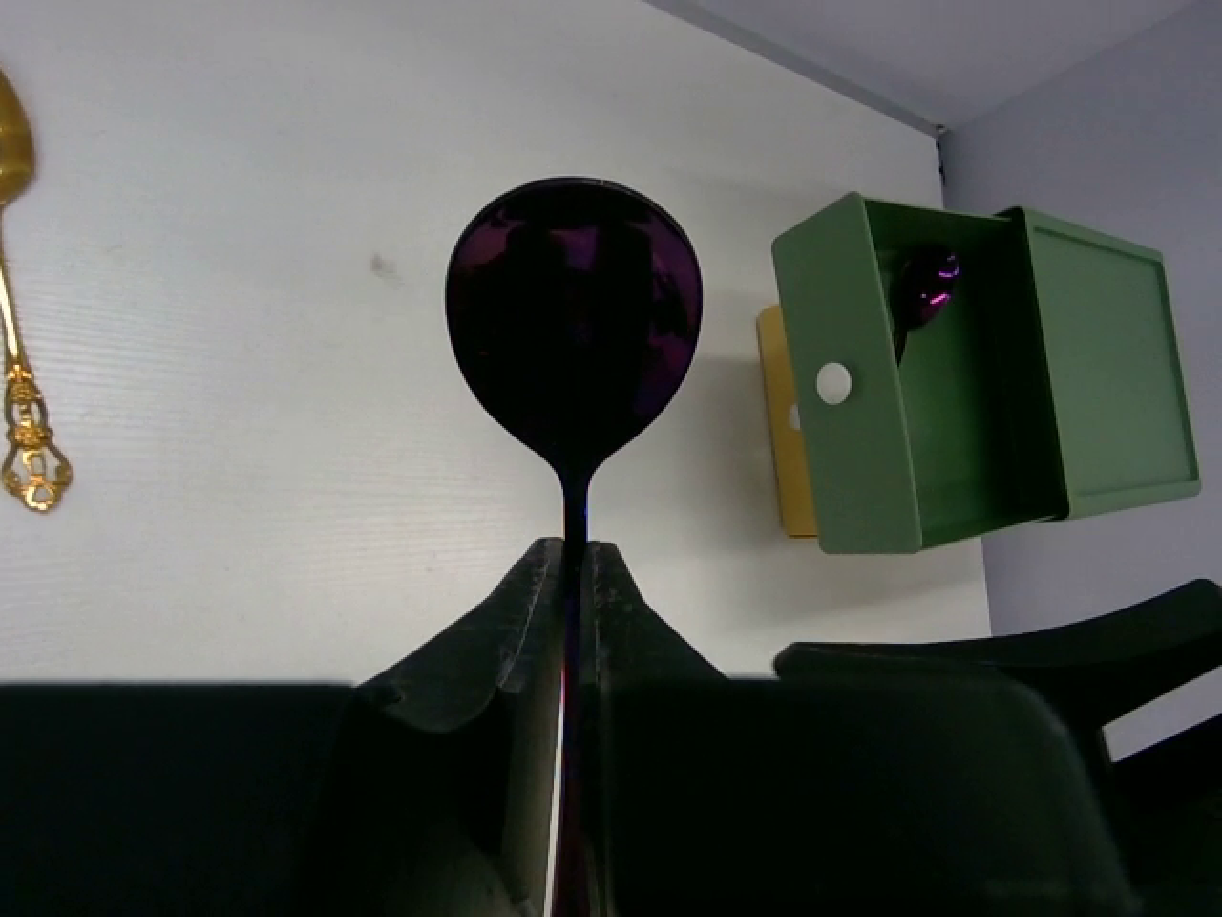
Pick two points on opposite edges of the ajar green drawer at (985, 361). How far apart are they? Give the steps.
True size ≈ 18.8 cm
Edge pixels: (961, 214), (1012, 524)
Size in pixels = √((1012 − 961)² + (524 − 214)²) = 314 px
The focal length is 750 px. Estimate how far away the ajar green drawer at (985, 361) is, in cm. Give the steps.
Distance = focal length × true size / size in pixels = 750 × 18.8 / 314 = 44.9 cm
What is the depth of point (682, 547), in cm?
53.9
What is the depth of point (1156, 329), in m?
0.533
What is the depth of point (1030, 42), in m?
0.715
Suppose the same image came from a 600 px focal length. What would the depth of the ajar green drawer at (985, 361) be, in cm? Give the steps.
Distance = focal length × true size / size in pixels = 600 × 18.8 / 314 = 35.9 cm
